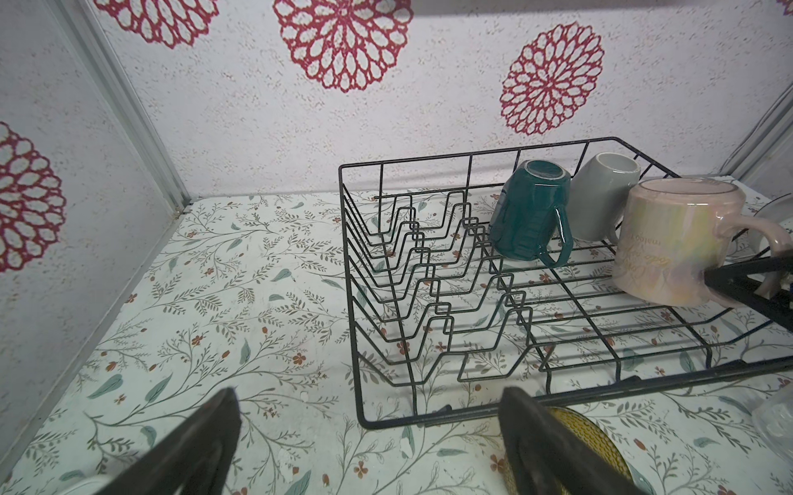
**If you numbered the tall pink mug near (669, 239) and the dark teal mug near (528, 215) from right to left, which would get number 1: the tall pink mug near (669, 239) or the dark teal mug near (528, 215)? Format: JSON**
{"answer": "the tall pink mug"}

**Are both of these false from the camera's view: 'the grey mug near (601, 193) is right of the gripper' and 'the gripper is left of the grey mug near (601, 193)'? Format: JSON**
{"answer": "no"}

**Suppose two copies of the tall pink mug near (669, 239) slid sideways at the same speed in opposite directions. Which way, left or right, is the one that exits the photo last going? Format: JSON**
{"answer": "left"}

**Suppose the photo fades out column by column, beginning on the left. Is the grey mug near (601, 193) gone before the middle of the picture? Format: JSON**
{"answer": "no"}

